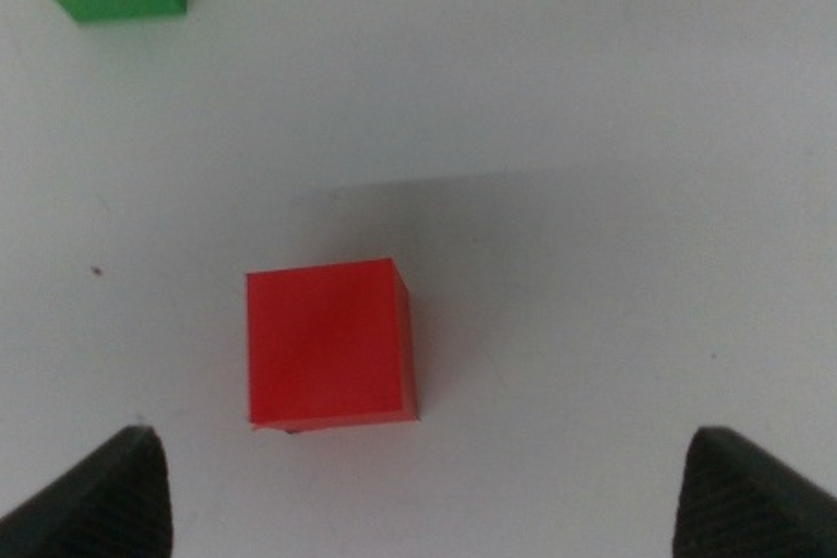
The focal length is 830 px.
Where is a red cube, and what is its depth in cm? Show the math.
Position in the image: (331, 379)
Opposite edges: (320, 267), (335, 425)
Apparent span = sqrt((335 - 320)^2 + (425 - 267)^2) = 159 px
Actual span ≈ 5.0 cm
Depth = focal length * actual span / apparent span = 830 * 5.0 / 159 = 26.1 cm
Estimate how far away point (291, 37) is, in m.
0.36
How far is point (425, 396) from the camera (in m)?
0.31
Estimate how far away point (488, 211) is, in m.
0.32
